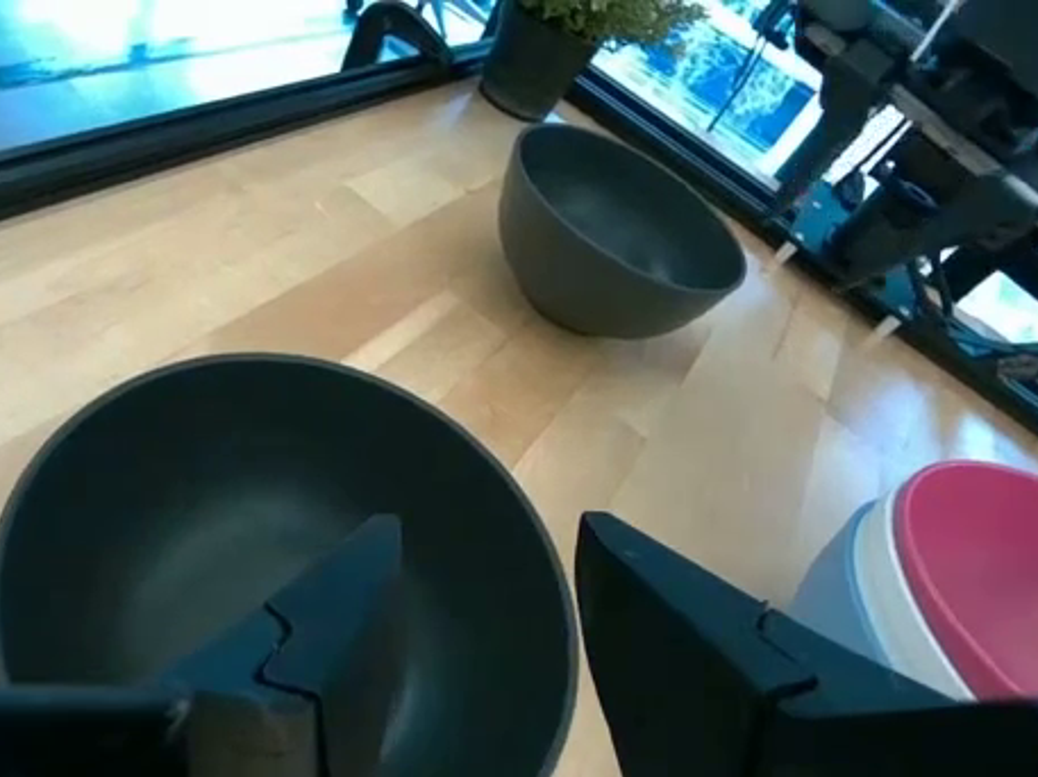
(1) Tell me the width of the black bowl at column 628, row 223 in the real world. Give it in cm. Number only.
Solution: 14.4
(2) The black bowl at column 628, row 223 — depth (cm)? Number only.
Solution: 49.1
